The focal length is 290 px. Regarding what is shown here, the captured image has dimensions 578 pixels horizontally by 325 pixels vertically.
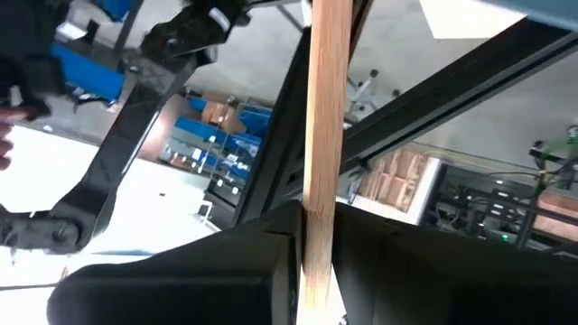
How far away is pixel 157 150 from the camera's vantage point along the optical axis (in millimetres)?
5786

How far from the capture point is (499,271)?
0.043 m

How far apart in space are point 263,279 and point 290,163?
0.165 m

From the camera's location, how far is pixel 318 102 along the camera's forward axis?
86mm

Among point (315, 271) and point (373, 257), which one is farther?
point (315, 271)

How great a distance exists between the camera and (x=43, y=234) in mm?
343

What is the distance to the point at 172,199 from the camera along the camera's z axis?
550.6 centimetres

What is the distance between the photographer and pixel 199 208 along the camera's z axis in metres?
5.753

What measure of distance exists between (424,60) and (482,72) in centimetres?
218.9

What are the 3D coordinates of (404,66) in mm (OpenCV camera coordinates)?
(867, -739, 2213)

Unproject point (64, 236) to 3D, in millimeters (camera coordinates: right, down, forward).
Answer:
(-269, 86, 348)

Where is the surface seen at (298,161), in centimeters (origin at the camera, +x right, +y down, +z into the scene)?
(0.6, -0.2, 19.9)

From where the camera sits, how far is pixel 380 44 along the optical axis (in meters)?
2.058

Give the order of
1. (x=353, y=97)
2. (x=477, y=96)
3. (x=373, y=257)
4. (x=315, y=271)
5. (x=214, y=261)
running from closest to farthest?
1. (x=214, y=261)
2. (x=373, y=257)
3. (x=315, y=271)
4. (x=477, y=96)
5. (x=353, y=97)

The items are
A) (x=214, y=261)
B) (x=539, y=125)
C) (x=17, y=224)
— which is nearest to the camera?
(x=214, y=261)

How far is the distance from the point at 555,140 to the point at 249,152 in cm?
447.3

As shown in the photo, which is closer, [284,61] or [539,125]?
[539,125]

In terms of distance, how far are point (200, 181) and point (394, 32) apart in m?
4.742

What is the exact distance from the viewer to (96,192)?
0.367m

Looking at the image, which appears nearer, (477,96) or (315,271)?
(315,271)

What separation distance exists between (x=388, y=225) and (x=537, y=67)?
0.428ft

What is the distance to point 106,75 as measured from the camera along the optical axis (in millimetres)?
2091

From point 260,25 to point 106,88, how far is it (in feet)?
4.342
